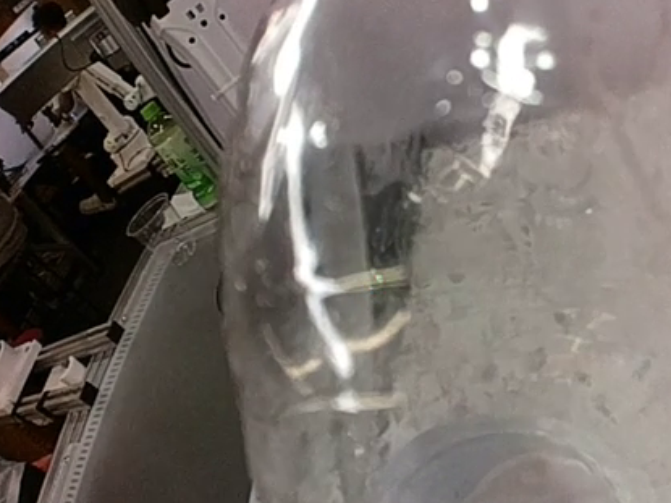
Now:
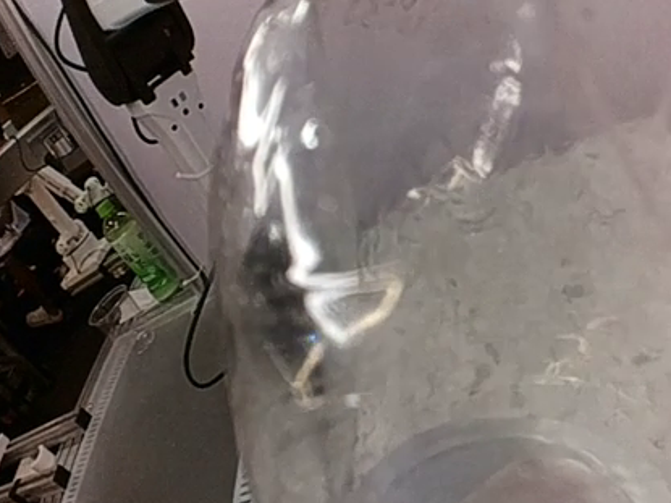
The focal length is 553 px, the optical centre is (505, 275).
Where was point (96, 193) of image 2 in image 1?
[146, 90]
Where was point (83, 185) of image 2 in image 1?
[133, 81]
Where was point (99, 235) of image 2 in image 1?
[147, 134]
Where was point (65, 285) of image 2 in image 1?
[112, 183]
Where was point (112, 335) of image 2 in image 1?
[151, 245]
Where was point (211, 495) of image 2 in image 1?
[237, 440]
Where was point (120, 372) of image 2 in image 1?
[157, 284]
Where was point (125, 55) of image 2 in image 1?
moved
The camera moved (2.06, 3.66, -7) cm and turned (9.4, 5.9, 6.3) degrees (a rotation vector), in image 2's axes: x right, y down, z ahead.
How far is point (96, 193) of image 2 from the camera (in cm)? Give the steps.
In image 1: (146, 90)
Lens distortion: too large to triangulate
Depth ≈ 104.4 cm
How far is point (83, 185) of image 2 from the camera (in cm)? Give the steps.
In image 1: (133, 81)
Lens distortion: too large to triangulate
Depth ≈ 103.8 cm
